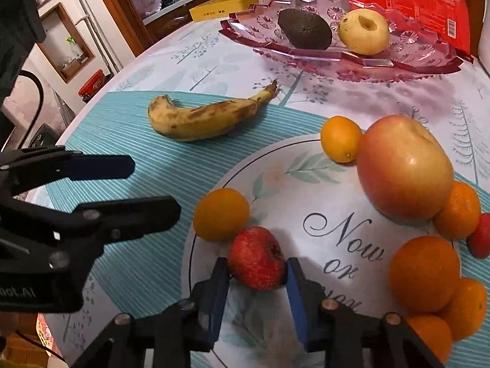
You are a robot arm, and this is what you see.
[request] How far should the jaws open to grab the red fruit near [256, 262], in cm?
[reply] 2.9 centimeters
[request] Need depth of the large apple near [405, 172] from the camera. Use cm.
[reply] 8.6 centimeters
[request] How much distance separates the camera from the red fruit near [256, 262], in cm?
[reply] 10.4 centimeters
